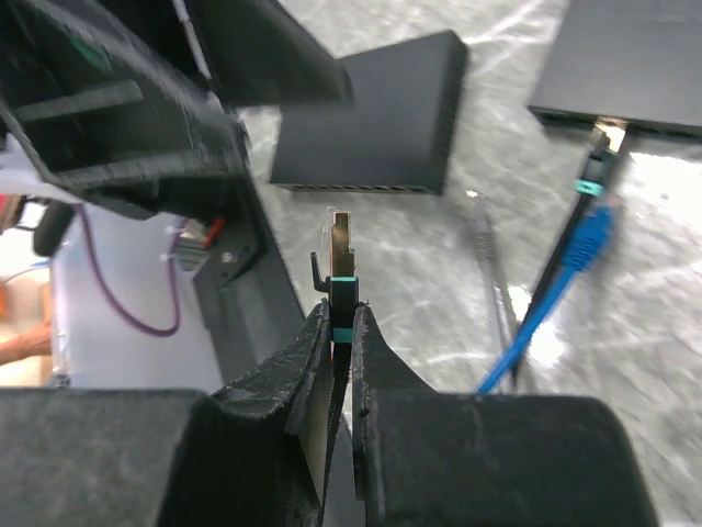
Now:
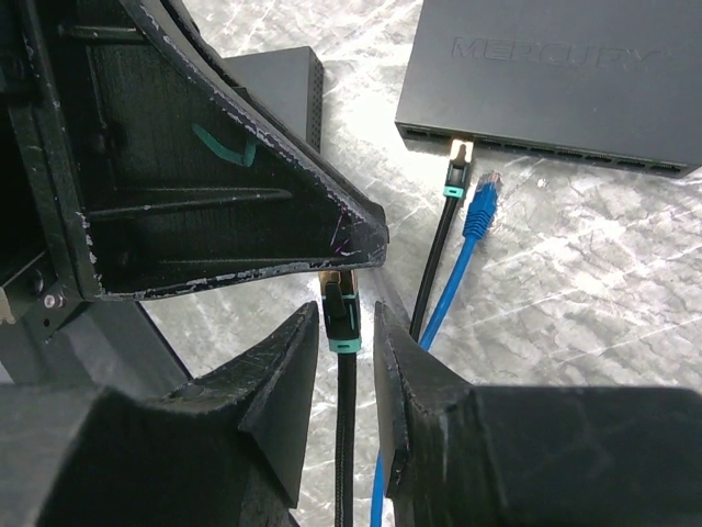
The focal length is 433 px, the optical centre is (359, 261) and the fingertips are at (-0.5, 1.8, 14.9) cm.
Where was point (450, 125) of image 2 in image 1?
[592, 109]
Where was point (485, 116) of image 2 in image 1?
[640, 96]
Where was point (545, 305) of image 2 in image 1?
[695, 341]
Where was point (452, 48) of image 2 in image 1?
[611, 16]
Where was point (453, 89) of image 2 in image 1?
[603, 65]
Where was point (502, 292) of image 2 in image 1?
[637, 315]
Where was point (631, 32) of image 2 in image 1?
out of view
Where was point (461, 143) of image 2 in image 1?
[603, 130]
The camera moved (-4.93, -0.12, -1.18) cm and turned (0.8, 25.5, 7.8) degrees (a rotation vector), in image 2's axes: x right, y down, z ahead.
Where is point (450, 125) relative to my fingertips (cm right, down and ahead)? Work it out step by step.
Match in image 1: (592, 109)
Lens distortion: small
Corrected for the turn = (592, 109) rotated by (-0.8, -25.5, -7.8) degrees = (361, 118)
Disparity in x = 361 - 450 = -89 px
Pixels from centre = 361 - 359 = 2 px
Depth = (focal length × move right - pixels from centre × move ahead) / disparity = (433 × (-4.93) - 2 × (-1.18)) / (-89) = (-2134.69 - (-2.36)) / (-89) = -2132.33 / (-89) = 24.0 cm
Right of the camera = (x - centre x) × depth / focal length = (450 - 359) × 24.0 / 433 = 5.0 cm
Down from the camera = (y - centre y) × depth / focal length = (125 - 261) × 24.0 / 433 = -7.5 cm
From the fingertips = (right, down, depth) - fingertips = (5.0, -7.5, 24.0) - (-0.5, 1.8, 14.9) = (5.5, -9.3, 9.1) cm
Would closing now pinch that exact spot? no
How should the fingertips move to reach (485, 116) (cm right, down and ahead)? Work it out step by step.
Match in image 1: (640, 96)
Lens distortion: small
Corrected for the turn = (640, 96) rotated by (-0.8, -25.5, -7.8) degrees = (396, 107)
Disparity in x = 396 - 485 = -89 px
Pixels from centre = 396 - 359 = 37 px
Depth = (focal length × move right - pixels from centre × move ahead) / disparity = (433 × (-4.93) - 37 × (-1.18)) / (-89) = (-2134.69 - (-43.66)) / (-89) = -2091.03 / (-89) = 23.5 cm
Right of the camera = (x - centre x) × depth / focal length = (485 - 359) × 23.5 / 433 = 6.8 cm
Down from the camera = (y - centre y) × depth / focal length = (116 - 261) × 23.5 / 433 = -7.9 cm
From the fingertips = (right, down, depth) - fingertips = (6.8, -7.9, 23.5) - (-0.5, 1.8, 14.9) = (7.3, -9.7, 8.6) cm
Would closing now pinch that exact spot? no
